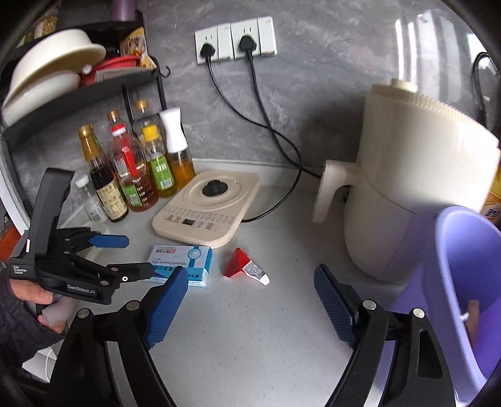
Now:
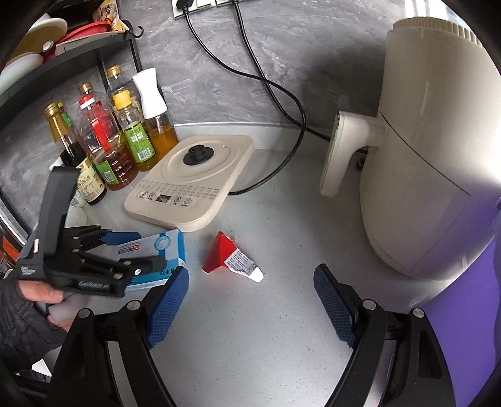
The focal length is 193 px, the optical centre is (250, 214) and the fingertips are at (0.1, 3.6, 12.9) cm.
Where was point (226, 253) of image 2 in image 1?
[243, 263]
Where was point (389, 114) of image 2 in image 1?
[364, 160]
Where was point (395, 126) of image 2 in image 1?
[367, 170]
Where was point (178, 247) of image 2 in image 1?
[206, 259]
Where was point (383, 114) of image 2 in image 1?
[359, 160]
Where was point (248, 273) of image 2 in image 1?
[258, 277]
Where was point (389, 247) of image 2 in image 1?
[364, 258]
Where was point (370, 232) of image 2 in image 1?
[350, 248]
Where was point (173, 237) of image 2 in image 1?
[203, 250]
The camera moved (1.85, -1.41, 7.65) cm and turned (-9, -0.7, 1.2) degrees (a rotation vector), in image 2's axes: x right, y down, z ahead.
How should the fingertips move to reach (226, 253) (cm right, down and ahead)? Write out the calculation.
Same point in image 1: (243, 263)
Lens distortion: small
Corrected for the turn = (243, 263) rotated by (9, 0.7, -1.2) degrees = (246, 232)
Disparity in y = 232 - 253 = -21 px
Pixels from centre = 232 - 214 = 18 px
Depth = (focal length * move down - pixels from centre * move ahead) / disparity = (193 * (-1.41) - 18 * 7.65) / (-21) = (-272.13 - 137.7) / (-21) = -409.83 / (-21) = 19.5 cm
Right of the camera ≈ -2.5 cm
Down from the camera ≈ 4.1 cm
Offset = (right, down, depth) - fingertips = (-2.5, 4.1, 19.5) - (0.1, 3.6, 12.9) = (-2.6, 0.5, 6.6) cm
Between the fingers? no
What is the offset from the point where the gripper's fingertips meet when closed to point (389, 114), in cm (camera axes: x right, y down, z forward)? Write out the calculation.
Same point in image 1: (364, 160)
Lens distortion: too large to triangulate
Depth by eye ≈ 13.4 cm
Right of the camera ≈ 13.6 cm
Down from the camera ≈ -9.9 cm
Offset = (right, down, depth) - fingertips = (13.6, -9.9, 13.4) - (0.1, 3.6, 12.9) = (13.5, -13.5, 0.5) cm
Between the fingers? no
